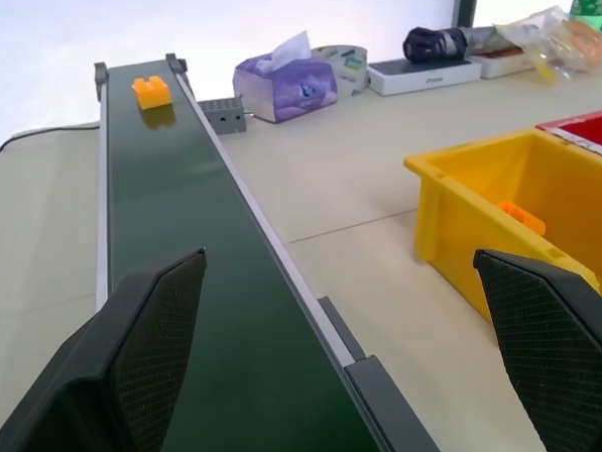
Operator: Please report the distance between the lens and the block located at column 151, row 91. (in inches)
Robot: Approximately 14.7 inches
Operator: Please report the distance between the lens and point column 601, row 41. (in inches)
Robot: Approximately 25.4 inches
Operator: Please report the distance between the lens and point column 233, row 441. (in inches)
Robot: Approximately 4.5 inches
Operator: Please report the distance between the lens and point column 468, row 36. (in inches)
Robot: Approximately 25.1 inches
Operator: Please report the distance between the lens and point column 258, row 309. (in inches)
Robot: Approximately 6.5 inches
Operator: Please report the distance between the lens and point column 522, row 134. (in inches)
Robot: Approximately 11.9 inches
